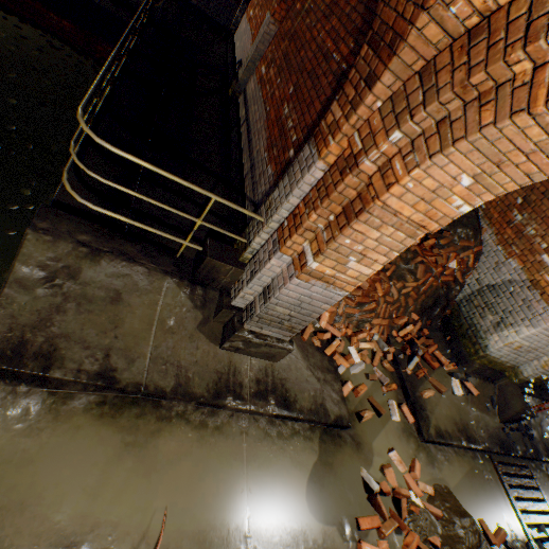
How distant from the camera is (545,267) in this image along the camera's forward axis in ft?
20.7

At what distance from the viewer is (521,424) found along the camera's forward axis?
753cm

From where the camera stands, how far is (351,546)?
375 cm

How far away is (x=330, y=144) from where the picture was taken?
3.13 meters

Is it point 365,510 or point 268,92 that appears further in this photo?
point 268,92

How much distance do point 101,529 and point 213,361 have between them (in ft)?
6.01

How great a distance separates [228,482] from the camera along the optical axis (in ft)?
11.0

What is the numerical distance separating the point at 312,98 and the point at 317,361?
11.7ft

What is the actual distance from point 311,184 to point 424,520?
4.49m

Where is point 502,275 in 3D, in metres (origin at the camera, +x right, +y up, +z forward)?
(4.39, -0.03, 6.88)

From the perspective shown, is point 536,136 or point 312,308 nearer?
point 536,136

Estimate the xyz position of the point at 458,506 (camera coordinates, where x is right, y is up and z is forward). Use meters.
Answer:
(2.63, -3.34, 4.94)

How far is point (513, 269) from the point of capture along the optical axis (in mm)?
6754

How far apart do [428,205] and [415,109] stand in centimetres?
72

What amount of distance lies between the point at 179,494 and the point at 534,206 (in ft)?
25.0

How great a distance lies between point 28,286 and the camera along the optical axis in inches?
123

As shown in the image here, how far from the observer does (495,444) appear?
6.65 meters

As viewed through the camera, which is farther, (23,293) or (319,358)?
(319,358)

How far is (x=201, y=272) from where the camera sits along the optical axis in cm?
401

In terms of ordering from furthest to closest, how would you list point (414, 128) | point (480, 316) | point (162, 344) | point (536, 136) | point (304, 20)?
point (480, 316)
point (304, 20)
point (162, 344)
point (414, 128)
point (536, 136)

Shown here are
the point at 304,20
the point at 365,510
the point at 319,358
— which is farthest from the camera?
the point at 304,20

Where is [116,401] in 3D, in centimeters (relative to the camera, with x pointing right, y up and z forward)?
(-159, -126, 323)

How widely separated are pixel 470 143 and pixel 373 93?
0.89 metres
